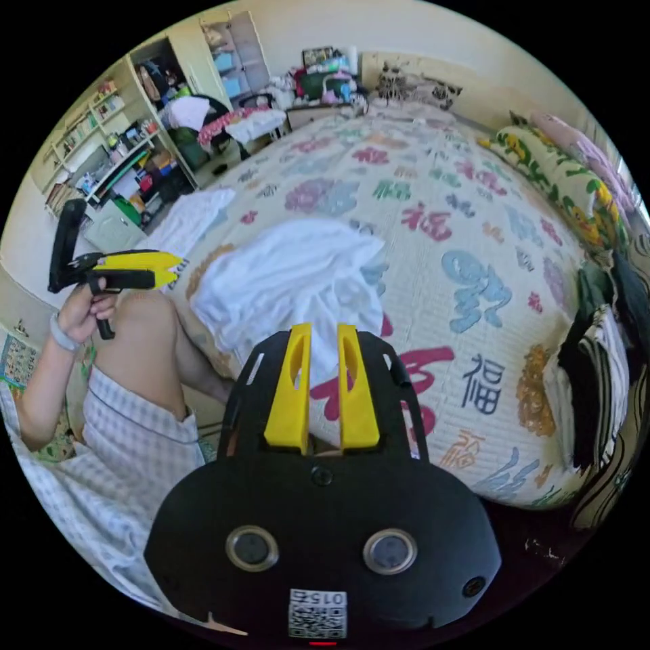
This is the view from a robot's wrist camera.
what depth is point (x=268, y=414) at approx. 6.7 centimeters
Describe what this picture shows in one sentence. A fisheye view of a bedroom shows a black and yellow gripper over a bed with a patterned cover and clothes on it, while a person at the left holds another gripper.
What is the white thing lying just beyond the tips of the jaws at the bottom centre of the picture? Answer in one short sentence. It is a crumpled piece of white cloth or clothing.
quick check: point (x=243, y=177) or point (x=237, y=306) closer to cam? point (x=237, y=306)
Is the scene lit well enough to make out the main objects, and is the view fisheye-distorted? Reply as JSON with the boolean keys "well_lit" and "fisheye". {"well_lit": true, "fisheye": true}
